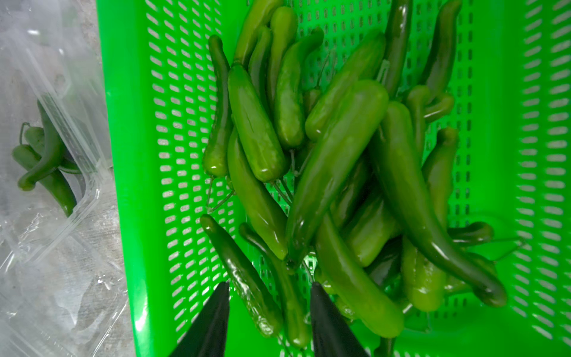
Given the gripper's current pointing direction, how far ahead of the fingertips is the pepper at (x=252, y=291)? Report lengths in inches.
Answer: About 1.4in, forward only.
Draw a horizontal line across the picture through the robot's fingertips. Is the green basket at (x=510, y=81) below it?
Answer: Nope.
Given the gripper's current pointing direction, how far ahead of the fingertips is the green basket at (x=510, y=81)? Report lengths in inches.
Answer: About 3.3in, forward only.
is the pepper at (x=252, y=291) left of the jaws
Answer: yep
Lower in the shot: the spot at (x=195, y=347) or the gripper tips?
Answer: In the shot, the spot at (x=195, y=347) appears lower than the gripper tips.
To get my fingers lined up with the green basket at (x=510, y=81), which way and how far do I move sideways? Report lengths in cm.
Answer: Roughly 15.6cm right for the green basket at (x=510, y=81).
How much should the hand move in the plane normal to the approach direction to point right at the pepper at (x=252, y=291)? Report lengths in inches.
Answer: It's 0.7in left and 2.0in down.
